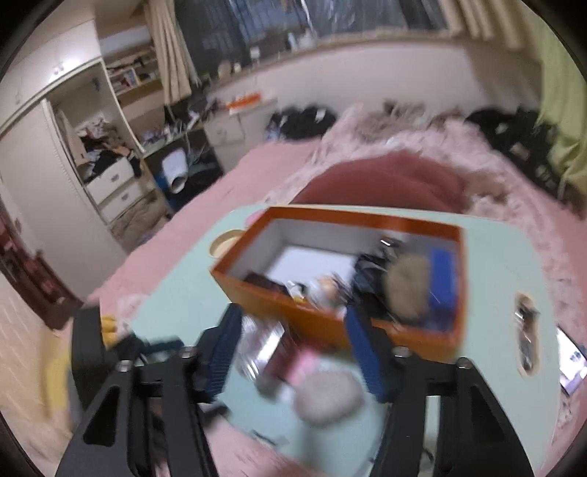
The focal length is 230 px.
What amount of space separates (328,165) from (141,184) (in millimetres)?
1603

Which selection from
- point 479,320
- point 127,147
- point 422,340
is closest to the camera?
point 422,340

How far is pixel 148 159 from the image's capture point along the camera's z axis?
1.500 m

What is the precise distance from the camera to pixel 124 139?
1350 mm

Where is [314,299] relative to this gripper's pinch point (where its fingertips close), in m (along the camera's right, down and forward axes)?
(0.020, 0.013, 0.086)

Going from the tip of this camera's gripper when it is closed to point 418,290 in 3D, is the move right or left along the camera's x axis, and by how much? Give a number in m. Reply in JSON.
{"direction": "right", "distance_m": 0.098}

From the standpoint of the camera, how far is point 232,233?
0.406m

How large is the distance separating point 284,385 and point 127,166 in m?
1.926

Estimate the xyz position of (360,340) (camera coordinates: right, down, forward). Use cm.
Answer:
(3.0, 4.1, 9.2)

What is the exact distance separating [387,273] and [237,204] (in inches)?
29.10

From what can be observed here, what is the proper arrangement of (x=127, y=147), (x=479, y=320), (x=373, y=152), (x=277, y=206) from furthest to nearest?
(x=127, y=147) > (x=373, y=152) > (x=277, y=206) > (x=479, y=320)

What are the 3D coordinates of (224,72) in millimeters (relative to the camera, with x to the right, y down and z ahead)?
(-581, -1491, 1403)

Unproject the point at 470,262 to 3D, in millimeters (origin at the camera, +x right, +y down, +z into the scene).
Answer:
(213, 16, 211)

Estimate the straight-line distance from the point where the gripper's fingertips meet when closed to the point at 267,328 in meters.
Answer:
0.075

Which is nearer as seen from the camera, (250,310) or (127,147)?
(250,310)

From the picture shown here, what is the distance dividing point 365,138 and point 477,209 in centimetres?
67.5

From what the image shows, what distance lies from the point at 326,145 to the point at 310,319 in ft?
3.054

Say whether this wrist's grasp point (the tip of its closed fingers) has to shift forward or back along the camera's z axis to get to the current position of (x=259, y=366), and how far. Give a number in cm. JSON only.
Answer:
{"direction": "forward", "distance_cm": 3.7}

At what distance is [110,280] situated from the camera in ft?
2.328

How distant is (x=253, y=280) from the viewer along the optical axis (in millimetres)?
241

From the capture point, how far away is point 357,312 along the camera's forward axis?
4.15 inches

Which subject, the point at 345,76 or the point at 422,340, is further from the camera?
the point at 345,76

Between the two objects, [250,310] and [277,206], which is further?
[277,206]

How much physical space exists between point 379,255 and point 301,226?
0.358 feet

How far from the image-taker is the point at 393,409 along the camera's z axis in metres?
0.048

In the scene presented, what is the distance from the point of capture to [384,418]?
132 millimetres

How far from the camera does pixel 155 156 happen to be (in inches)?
61.05
